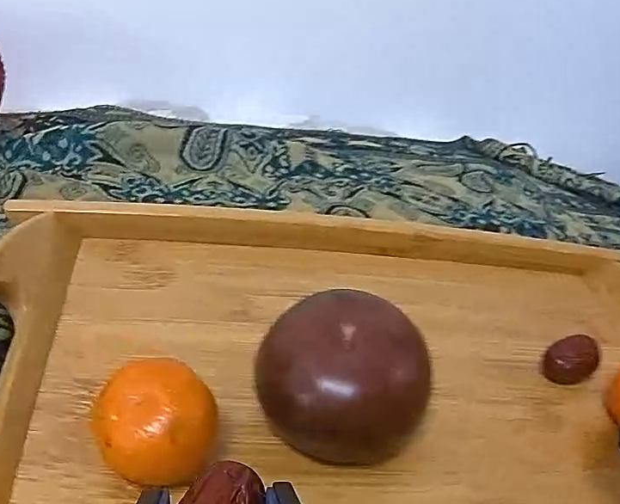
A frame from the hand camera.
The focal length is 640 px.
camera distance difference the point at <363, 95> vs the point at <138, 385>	470 mm.
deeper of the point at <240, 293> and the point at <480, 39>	The point at <480, 39>.
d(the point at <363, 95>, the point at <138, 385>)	525 mm.
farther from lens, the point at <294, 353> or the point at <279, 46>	The point at <279, 46>.
